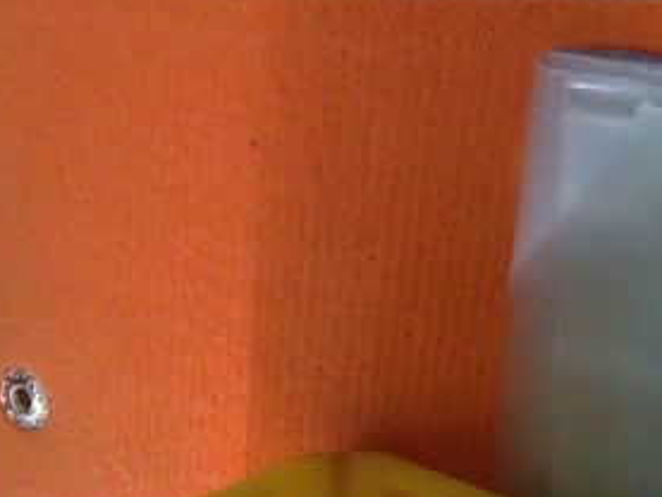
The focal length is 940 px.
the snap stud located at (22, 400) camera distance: 0.124 meters.
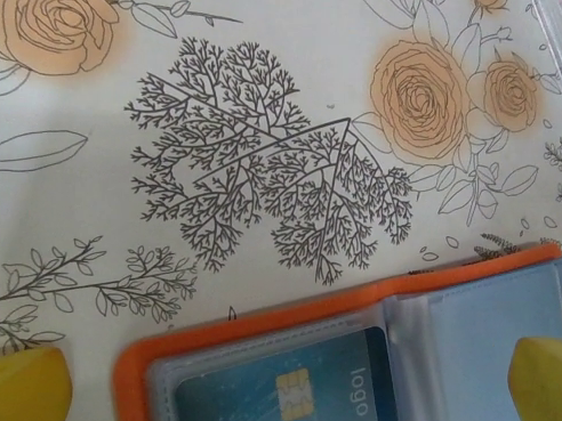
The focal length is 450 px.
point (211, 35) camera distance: 0.115 meters.
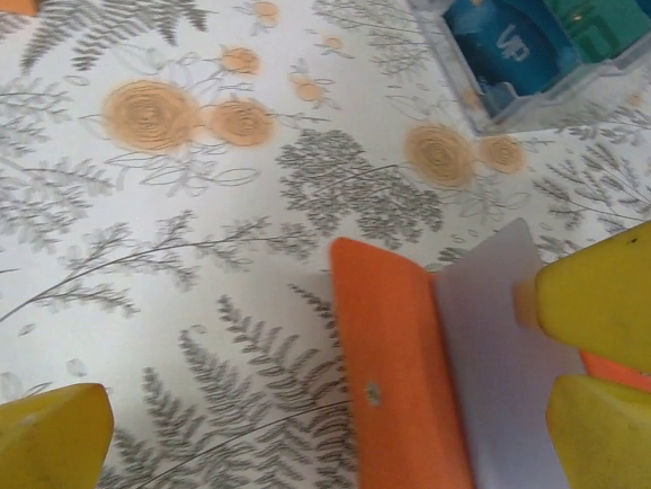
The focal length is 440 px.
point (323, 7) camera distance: 0.260 meters.
